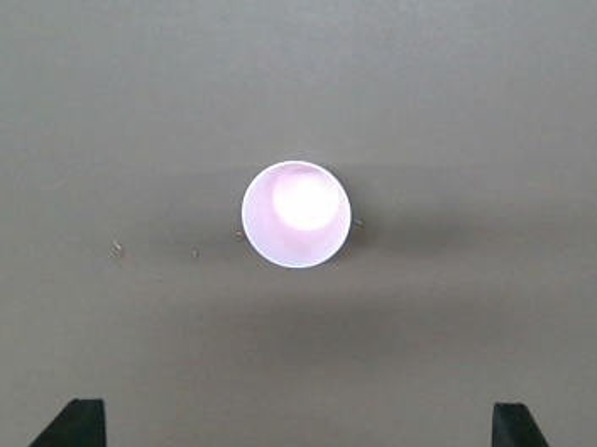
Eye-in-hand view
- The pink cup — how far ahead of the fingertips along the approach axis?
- 365mm
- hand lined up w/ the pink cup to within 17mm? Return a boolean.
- False
